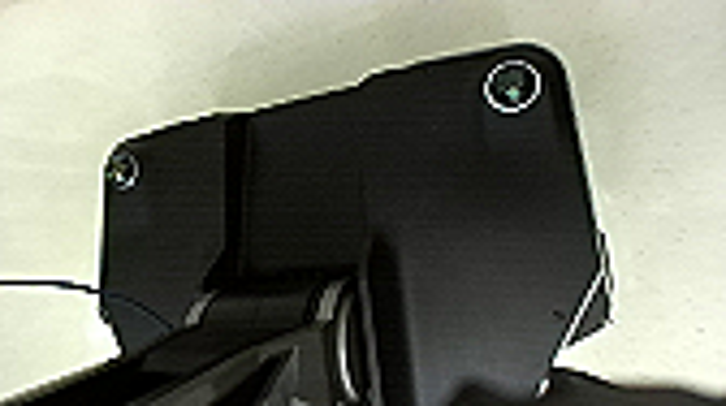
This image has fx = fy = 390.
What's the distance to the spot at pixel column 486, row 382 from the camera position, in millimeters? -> ~373 mm.
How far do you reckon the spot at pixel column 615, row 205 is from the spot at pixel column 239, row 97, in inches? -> ~29.4 in.
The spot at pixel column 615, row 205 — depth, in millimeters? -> ~613 mm.
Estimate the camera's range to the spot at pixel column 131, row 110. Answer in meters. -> ~0.946 m.
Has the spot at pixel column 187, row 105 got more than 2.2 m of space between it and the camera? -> No.
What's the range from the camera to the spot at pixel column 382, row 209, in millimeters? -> ~431 mm.
